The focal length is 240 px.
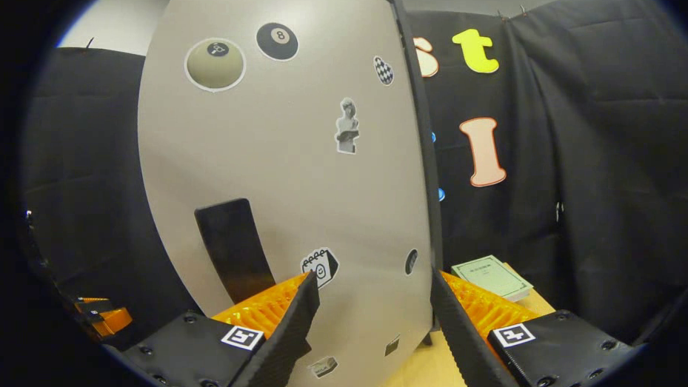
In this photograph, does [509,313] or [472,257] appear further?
[472,257]

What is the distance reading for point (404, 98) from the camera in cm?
31.6

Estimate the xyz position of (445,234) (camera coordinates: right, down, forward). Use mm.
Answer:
(402, 196, 871)

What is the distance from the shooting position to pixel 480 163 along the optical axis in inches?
32.36

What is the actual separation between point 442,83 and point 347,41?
77.0cm

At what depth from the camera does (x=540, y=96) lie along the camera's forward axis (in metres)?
0.664

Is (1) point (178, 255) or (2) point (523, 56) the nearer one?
(1) point (178, 255)

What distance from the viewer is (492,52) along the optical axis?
73.8 centimetres

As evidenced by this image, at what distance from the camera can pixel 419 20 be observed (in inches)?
30.19

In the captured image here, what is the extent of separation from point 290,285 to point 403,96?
314 mm

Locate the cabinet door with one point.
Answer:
(296, 180)

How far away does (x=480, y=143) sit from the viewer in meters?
0.812

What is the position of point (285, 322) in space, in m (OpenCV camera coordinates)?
(-0.028, 0.067, 0.091)

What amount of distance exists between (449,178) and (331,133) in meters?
0.759

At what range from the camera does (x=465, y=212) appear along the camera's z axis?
853mm

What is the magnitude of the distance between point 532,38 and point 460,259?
1.214 m

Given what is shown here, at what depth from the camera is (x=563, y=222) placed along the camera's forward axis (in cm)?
63.6

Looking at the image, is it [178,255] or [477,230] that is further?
[477,230]
